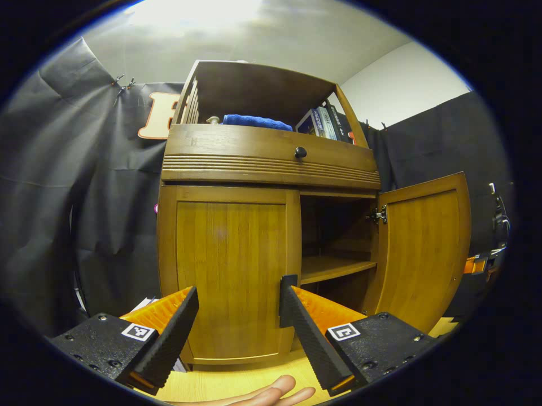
the folded blue towel at pixel (255, 122) depth	38.8 cm
nearer item, point (240, 338) vs point (107, 140)	Point (240, 338)
true distance point (212, 290) to the wooden shoe cabinet at pixel (232, 254)	8.5 cm
larger camera distance point (340, 237) or the wooden shoe cabinet at pixel (232, 254)	Point (340, 237)
distance from point (180, 162) to the folded blue towel at pixel (255, 122)	20.9 cm
